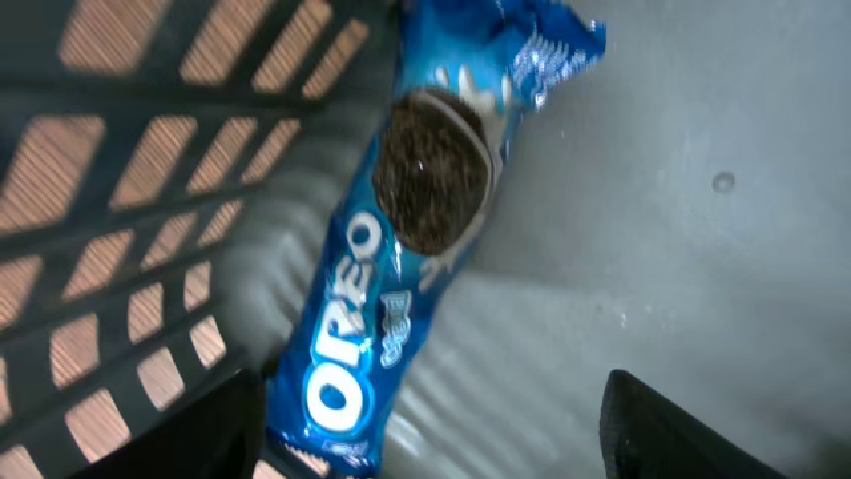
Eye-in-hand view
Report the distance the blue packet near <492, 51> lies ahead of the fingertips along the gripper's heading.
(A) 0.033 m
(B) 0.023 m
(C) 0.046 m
C
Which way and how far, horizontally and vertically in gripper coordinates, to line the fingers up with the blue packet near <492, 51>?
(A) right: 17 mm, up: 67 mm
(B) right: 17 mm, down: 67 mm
A
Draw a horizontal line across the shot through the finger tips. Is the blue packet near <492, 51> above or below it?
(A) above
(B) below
A
